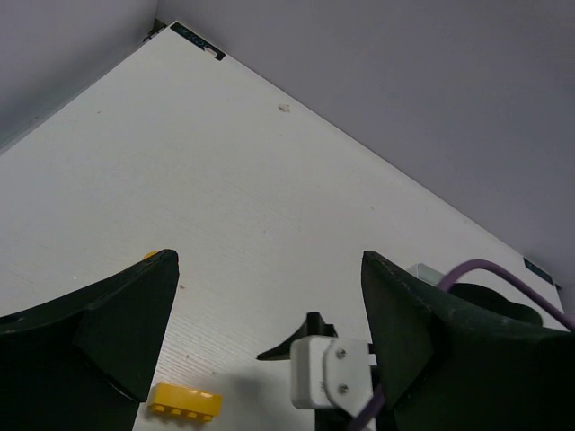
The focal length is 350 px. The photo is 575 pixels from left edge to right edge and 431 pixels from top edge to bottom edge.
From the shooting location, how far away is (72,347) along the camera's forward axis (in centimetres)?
7.6

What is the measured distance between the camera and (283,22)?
0.637m

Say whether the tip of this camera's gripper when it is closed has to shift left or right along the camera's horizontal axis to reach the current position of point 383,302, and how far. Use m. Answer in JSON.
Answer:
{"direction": "right", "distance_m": 0.039}

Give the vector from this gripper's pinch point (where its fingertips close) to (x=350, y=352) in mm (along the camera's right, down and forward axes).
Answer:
(49, 66, 70)

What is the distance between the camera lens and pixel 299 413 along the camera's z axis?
1.356 feet

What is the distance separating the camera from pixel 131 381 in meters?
0.105

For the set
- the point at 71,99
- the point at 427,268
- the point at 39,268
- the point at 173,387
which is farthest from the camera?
the point at 427,268

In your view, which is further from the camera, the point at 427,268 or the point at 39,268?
the point at 427,268

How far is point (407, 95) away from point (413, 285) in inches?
26.05

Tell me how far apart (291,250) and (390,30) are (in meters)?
0.416

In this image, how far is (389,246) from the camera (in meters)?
0.651

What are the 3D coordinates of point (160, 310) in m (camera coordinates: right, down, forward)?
(-0.044, 0.034, 0.129)

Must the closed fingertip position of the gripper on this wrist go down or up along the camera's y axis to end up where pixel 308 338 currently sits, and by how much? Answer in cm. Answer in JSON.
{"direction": "down", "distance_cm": 5.9}

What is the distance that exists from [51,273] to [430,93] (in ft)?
2.196

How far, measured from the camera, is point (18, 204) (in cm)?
38.2

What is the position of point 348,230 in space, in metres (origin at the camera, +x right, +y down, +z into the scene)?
(0.118, 0.020, 0.618)

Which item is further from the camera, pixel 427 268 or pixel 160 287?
pixel 427 268

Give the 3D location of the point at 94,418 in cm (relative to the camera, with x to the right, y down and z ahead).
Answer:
(-4.6, 4.9, 8.6)

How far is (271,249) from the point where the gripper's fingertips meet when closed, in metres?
0.368

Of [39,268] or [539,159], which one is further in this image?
[539,159]

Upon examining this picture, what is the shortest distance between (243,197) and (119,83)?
0.260 m

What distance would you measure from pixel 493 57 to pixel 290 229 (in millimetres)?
452

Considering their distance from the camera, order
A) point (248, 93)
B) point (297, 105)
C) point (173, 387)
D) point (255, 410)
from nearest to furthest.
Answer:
point (173, 387), point (255, 410), point (248, 93), point (297, 105)

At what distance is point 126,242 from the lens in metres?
0.417

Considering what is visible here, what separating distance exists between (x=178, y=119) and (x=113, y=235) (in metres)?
0.230

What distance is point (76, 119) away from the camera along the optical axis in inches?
18.51

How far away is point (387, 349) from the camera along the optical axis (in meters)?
0.111
